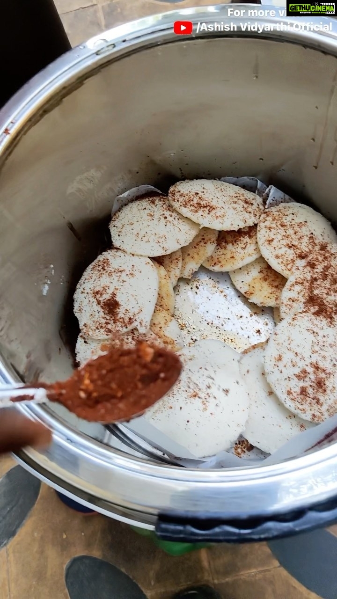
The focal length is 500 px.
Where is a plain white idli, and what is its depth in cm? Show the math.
Position in the image: (204, 400)
Edge pixels: (189, 450), (221, 341)
Size in the image = sqrt((221 - 189)^2 + (450 - 341)^2) = 114 px
Actual size: about 7.5 cm
Distance = focal length * actual size / size in the image = 500 * 7.5 / 114 = 32.9 cm
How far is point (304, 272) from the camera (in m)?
0.370
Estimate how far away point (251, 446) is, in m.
0.347
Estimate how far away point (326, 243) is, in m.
0.381
